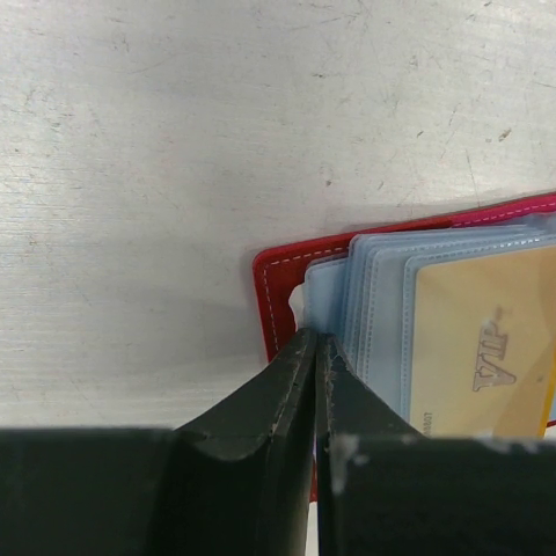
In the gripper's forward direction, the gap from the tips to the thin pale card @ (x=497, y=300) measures 1.3cm.
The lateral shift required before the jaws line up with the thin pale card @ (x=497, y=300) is 5.6cm right.
